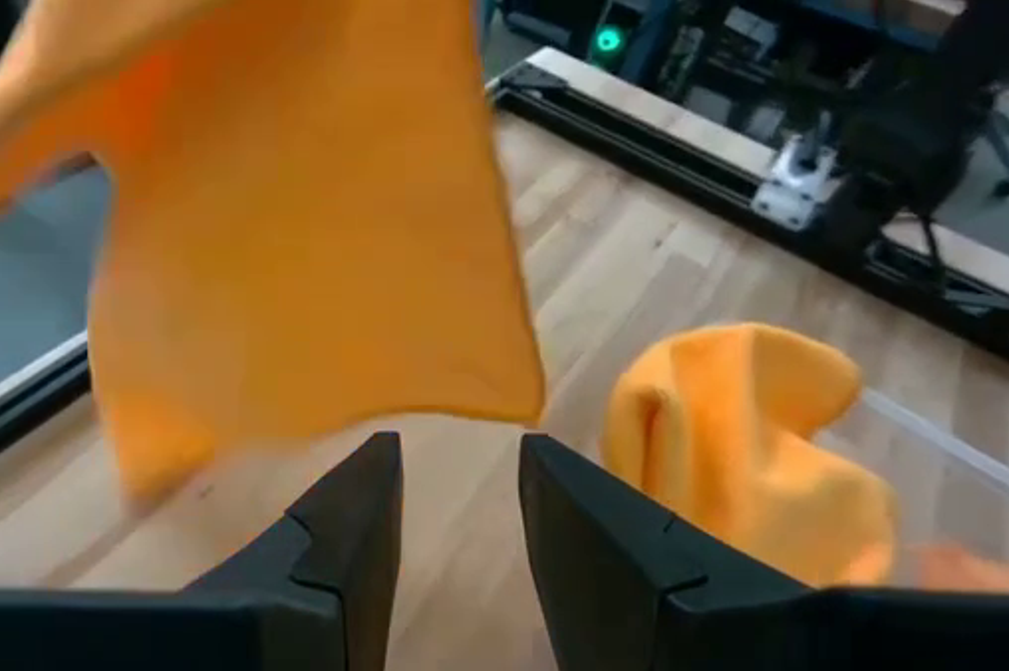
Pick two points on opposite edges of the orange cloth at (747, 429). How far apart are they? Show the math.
Real size ≈ 12.7 cm
Edges: (628, 370), (895, 503)
Size in pixels = √((895 − 628)² + (503 − 370)²) = 298 px
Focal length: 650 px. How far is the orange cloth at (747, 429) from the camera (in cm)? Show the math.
Depth = focal length × real size / size in pixels = 650 × 12.7 / 298 = 27.7 cm
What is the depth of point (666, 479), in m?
0.249
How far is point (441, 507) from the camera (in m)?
0.400
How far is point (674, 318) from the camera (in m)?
0.542
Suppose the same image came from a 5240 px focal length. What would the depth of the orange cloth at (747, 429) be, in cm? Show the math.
Depth = focal length × real size / size in pixels = 5240 × 12.7 / 298 = 223.3 cm
